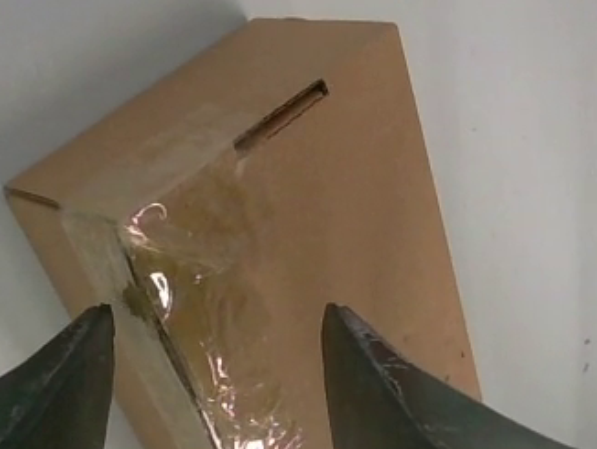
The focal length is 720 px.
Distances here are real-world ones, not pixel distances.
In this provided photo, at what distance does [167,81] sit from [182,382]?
0.264ft

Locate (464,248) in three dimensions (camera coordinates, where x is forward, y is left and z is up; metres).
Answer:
(0.318, -0.071, -0.010)

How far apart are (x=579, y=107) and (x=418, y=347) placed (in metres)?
0.226

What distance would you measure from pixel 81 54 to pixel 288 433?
10.4 centimetres

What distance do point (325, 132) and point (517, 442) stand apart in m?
0.094

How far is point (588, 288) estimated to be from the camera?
0.428 metres

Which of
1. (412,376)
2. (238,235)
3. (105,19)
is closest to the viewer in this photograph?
(412,376)

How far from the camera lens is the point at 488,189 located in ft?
1.064

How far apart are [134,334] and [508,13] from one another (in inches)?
9.27

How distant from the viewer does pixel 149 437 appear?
0.190 metres

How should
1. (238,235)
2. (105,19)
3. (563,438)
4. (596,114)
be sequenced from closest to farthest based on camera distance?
(238,235), (105,19), (596,114), (563,438)

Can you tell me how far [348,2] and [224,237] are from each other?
125 mm

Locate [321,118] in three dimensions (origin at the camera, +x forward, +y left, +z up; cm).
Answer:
(16.0, -0.5, 2.4)

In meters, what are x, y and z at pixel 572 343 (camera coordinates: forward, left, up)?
(0.422, -0.154, -0.067)

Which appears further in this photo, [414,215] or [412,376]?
[414,215]

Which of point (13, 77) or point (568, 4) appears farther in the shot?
point (568, 4)

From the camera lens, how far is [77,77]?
6.68 inches

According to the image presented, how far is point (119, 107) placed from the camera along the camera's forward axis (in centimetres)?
17.8

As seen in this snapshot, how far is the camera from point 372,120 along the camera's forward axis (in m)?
0.173

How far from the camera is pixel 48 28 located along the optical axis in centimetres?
16.2

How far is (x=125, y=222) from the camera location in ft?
0.419

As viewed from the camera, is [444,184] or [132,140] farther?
[444,184]

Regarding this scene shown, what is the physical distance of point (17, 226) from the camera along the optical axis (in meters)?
0.164
